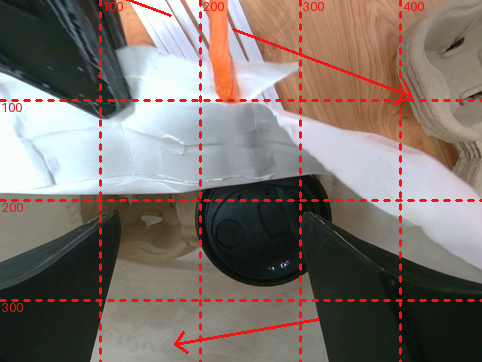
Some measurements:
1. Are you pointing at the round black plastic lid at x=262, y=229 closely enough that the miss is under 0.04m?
No
